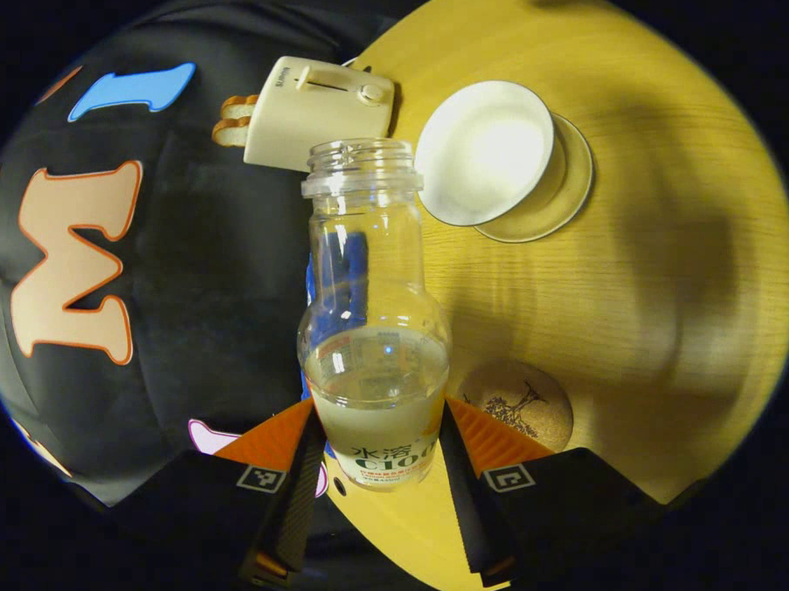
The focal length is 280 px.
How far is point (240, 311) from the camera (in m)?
0.407
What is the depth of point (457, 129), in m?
0.130
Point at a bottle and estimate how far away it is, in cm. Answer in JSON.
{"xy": [373, 332], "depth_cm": 8.9}
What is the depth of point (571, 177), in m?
0.113
